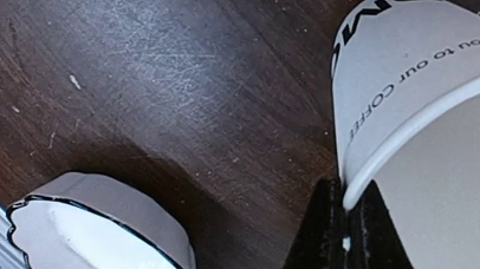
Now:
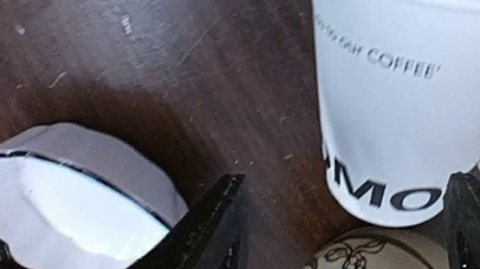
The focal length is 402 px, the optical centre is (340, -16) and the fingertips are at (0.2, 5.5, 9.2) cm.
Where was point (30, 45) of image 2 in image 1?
[25, 118]
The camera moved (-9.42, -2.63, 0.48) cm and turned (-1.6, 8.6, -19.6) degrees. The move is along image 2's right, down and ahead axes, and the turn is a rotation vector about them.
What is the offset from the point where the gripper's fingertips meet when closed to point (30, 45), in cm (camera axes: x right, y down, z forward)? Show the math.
Match in image 1: (25, 118)
Lens distortion: too large to triangulate
Estimated depth ≈ 16.0 cm
Right of the camera ≈ -15.8 cm
Down from the camera ≈ 3.1 cm
From the fingertips = (right, down, depth) − fingertips = (-15.8, 3.1, 16.0) − (0.2, 5.5, 9.2) = (-16.0, -2.4, 6.8) cm
Between the fingers? no
